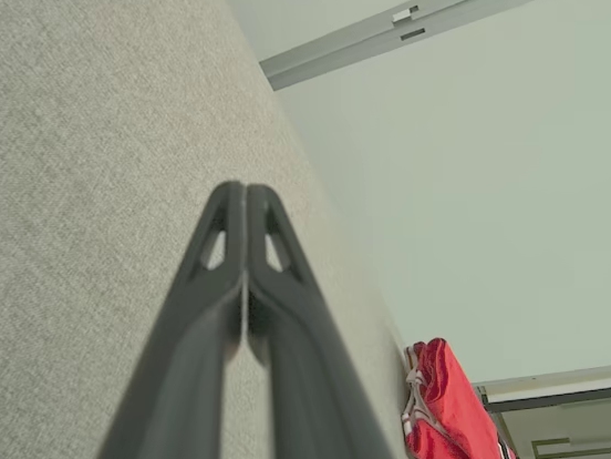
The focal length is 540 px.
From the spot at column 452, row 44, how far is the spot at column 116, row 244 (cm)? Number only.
69.3
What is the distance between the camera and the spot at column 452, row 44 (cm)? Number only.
78.7
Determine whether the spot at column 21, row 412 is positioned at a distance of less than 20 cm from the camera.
yep
